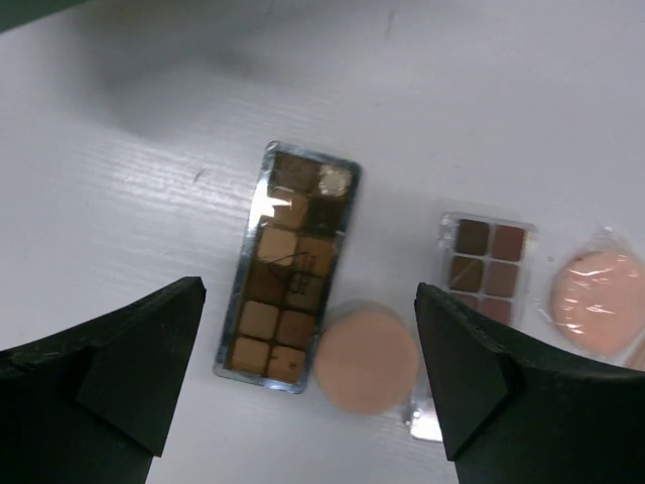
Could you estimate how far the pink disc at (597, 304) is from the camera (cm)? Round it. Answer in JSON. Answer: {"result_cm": 22}
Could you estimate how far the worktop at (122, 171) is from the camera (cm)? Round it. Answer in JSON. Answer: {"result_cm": 21}
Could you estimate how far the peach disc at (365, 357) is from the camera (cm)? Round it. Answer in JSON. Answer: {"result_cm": 22}
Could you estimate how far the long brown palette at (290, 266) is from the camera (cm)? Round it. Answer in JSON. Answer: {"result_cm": 21}
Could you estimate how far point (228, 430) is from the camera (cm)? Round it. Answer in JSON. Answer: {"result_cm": 22}
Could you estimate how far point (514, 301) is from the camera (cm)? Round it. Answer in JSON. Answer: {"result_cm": 23}
